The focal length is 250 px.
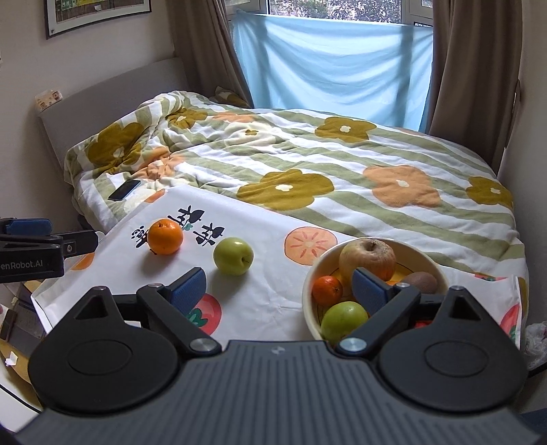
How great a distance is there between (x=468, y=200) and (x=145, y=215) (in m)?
0.971

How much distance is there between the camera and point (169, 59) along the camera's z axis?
141.0 centimetres

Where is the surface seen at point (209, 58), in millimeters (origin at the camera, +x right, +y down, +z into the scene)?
(-476, -1080, 1546)

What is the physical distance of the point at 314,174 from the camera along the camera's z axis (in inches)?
33.95

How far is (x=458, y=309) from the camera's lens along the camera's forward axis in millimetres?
71

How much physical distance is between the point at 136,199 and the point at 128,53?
1074mm

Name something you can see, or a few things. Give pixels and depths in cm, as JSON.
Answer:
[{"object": "bowl", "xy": [309, 308], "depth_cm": 27.2}, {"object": "kiwi", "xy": [422, 281], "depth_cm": 27.2}, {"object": "green fruit", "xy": [342, 320], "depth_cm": 24.1}, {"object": "large apple", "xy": [368, 257], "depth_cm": 27.8}]

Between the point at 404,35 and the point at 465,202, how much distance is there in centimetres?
102.0

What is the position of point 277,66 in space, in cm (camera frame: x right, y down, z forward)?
(0.6, -94.6, 150.0)

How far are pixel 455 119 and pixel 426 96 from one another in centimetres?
25.6

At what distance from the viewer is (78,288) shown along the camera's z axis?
32.5cm

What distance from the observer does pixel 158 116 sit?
1.042 m

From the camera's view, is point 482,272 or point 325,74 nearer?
point 482,272

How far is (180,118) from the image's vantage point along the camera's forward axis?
1281mm

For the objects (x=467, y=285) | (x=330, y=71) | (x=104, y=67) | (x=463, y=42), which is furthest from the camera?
(x=330, y=71)

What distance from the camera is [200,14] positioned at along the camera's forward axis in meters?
1.290

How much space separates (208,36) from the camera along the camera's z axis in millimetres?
1405

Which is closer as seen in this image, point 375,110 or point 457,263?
point 457,263
